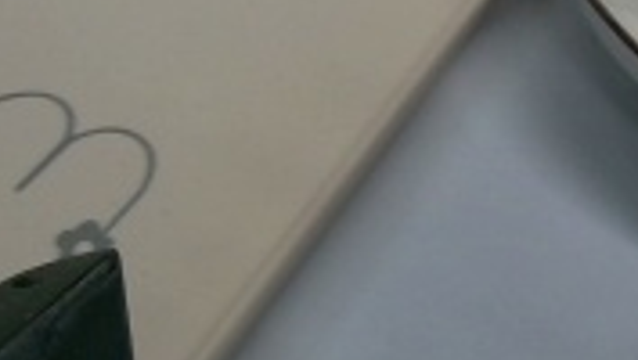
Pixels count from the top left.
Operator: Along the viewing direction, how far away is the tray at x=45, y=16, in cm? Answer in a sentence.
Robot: The distance from the camera to the tray at x=45, y=16 is 20.8 cm.
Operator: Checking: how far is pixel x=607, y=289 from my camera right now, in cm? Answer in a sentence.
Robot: Pixel x=607, y=289 has a depth from the camera of 14.9 cm.
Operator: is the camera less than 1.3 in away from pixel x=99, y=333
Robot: No.
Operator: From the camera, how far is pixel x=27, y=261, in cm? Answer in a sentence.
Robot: From the lens, pixel x=27, y=261 is about 16.6 cm away.
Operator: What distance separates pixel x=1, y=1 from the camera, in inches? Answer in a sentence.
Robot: Measured from the camera, pixel x=1, y=1 is 8.3 in away.
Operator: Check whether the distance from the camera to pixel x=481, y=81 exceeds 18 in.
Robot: No.
